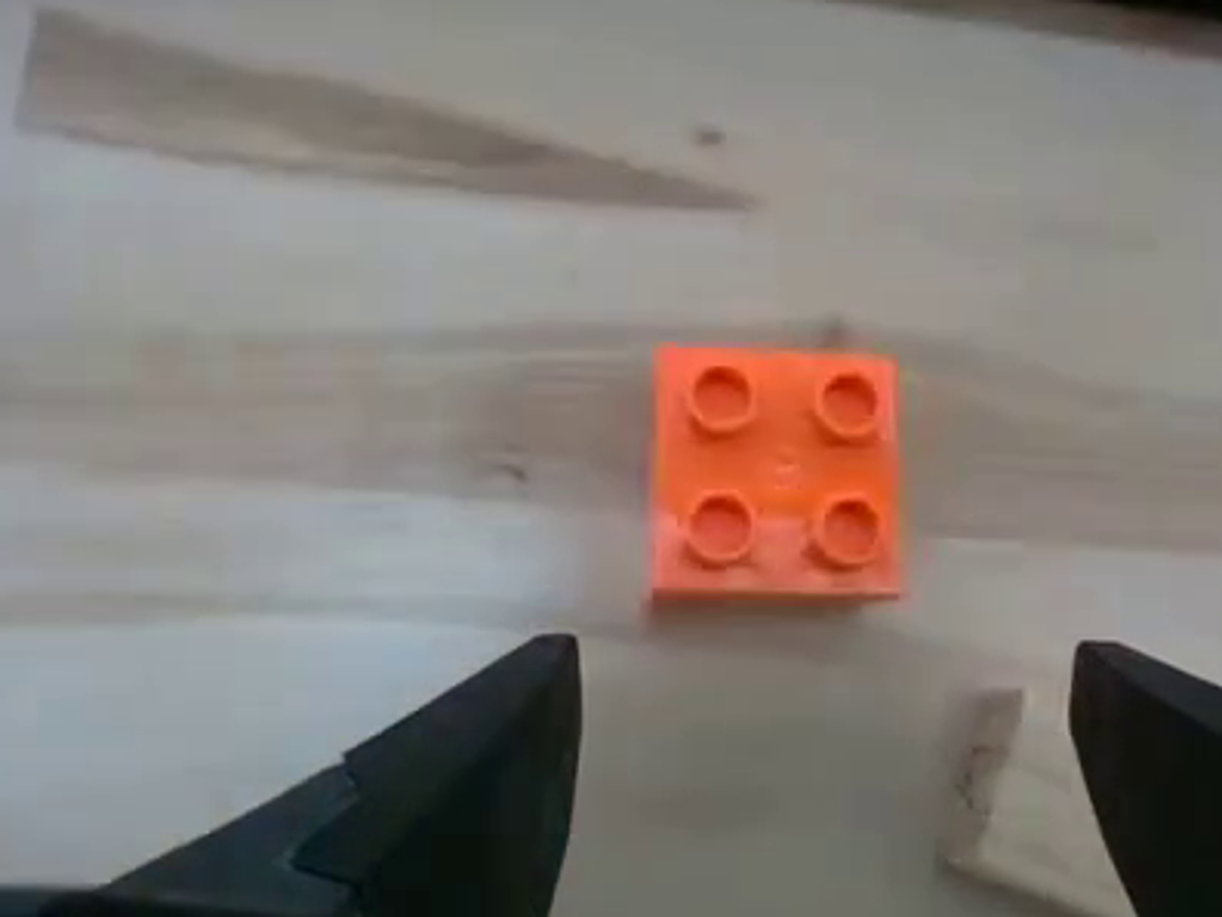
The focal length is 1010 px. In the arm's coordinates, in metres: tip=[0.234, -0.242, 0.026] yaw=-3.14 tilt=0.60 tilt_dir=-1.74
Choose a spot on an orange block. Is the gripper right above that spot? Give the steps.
Orange block: pixel (780, 481)
Going straight down, the gripper lands at: (792, 689)
Error right in the image ~ -0.005 m
Error up in the image ~ 0.025 m
Image right, in the arm's axes = (cos(yaw), sin(yaw)) = (cos(-3.14), sin(-3.14)) = (-1.000, -0.002)
Image up, in the arm's axes = (-sin(yaw), cos(yaw)) = (0.002, -1.000)
Move = error right * image right + error up * image up = -0.005 * (-1.000, -0.002) + 0.025 * (0.002, -1.000) = (0.005, -0.025) m
Goal = tip + move = (0.234, -0.242) + (0.005, -0.025) = (0.239, -0.267) m
Length of the move = sqrt(0.005**2 + (-0.025)**2) = 0.025 m
Lined up (within 0.02 m)? 0.025 >= 0.02, so no
